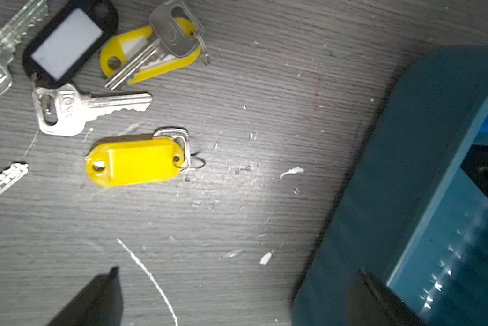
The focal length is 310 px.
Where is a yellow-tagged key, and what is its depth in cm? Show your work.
Pixel: (152, 159)
Edge pixels: (87, 170), (189, 149)
Size in pixels = sqrt((189 - 87)^2 + (170 - 149)^2) = 104 px
Physical size: about 5.3 cm
Distance from the camera = focal length * physical size / size in pixels = 310 * 5.3 / 104 = 15.8 cm
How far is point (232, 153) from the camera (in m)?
0.183
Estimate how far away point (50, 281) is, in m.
0.176
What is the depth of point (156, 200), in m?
0.179
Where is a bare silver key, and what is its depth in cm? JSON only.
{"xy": [65, 109], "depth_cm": 15.0}
